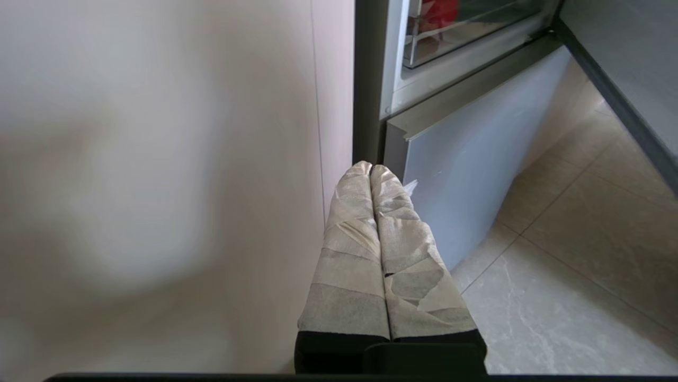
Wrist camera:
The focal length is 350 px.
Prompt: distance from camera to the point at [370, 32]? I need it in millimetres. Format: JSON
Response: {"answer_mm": 467}

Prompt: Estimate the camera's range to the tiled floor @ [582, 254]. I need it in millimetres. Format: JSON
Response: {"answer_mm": 1334}

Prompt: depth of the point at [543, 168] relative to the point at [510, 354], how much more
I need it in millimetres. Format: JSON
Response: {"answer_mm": 607}

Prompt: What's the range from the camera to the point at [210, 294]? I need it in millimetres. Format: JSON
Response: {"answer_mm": 540}

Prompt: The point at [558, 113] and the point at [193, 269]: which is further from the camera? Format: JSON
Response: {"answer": "point at [558, 113]"}

